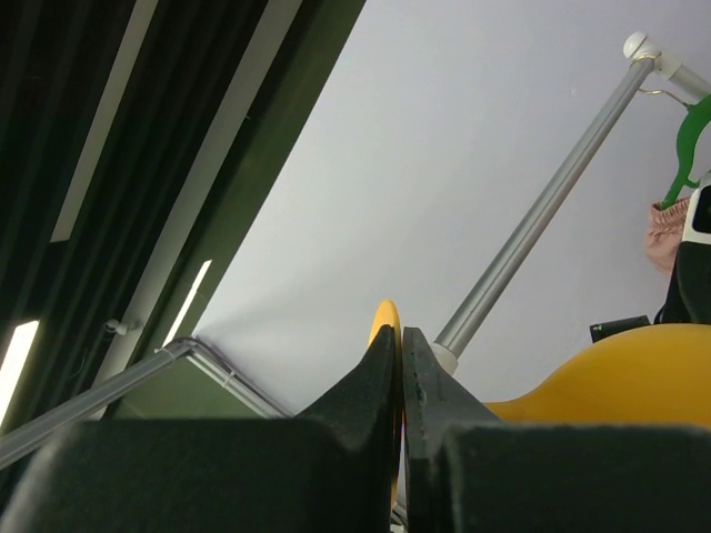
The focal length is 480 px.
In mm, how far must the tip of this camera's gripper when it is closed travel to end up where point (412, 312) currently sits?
726

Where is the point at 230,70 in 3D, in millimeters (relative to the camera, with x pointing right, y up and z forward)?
(-591, 940, 2375)

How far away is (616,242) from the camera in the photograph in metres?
0.696

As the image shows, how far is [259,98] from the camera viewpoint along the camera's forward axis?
251.9 cm

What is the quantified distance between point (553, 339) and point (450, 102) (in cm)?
42.1

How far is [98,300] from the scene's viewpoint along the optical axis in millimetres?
2724

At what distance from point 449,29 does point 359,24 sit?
149 millimetres

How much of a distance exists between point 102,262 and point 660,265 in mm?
2560

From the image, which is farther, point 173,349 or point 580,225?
point 173,349

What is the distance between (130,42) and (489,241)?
1.690 metres

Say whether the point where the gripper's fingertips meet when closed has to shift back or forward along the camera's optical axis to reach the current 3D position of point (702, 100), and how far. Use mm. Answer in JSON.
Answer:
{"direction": "forward", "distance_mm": 332}

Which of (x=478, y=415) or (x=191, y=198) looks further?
(x=191, y=198)

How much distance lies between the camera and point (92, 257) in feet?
8.046

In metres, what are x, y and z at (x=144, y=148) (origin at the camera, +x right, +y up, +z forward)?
(-0.940, 0.533, 2.266)

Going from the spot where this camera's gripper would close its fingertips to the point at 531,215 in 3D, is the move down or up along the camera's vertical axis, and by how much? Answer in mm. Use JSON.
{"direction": "up", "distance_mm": 61}

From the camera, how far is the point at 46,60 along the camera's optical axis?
1660mm

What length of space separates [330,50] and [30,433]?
2094 millimetres

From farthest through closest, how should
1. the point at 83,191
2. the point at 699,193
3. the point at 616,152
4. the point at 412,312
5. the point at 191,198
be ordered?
1. the point at 191,198
2. the point at 83,191
3. the point at 412,312
4. the point at 616,152
5. the point at 699,193

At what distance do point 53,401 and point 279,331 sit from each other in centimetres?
266.1

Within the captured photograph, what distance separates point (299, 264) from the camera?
932 millimetres

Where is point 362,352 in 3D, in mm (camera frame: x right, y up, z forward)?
(16, -165, 925)

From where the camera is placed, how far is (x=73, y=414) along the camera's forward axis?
0.791 metres

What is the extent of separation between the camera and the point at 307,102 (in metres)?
2.462

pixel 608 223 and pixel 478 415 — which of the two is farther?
pixel 608 223

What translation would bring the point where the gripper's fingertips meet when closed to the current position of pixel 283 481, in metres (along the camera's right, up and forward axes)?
(-0.019, 0.006, -0.117)

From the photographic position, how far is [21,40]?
1.552 m

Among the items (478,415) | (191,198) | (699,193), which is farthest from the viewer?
(191,198)
